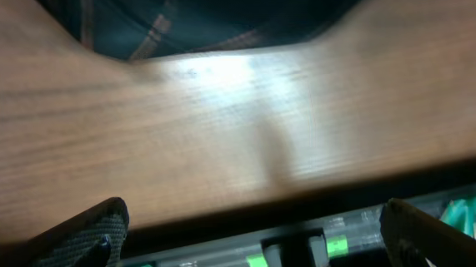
how far to strafe and how far to raise or lower to aim at the fabric @ (140, 13)
Answer in a sentence.
The gripper is lined up with the fabric @ (140, 13) once it moves 4.2 centimeters left and 6.3 centimeters up.

camera to the fabric @ (140, 13) distance pls
Answer in a sentence.
The fabric @ (140, 13) appears at a camera distance of 10.0 centimeters.

